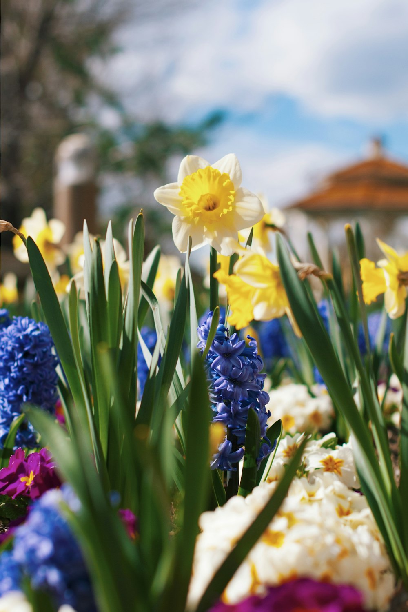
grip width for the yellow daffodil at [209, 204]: 4 in.
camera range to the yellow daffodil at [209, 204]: 28 in.
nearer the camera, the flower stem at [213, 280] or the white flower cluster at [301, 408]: The flower stem.
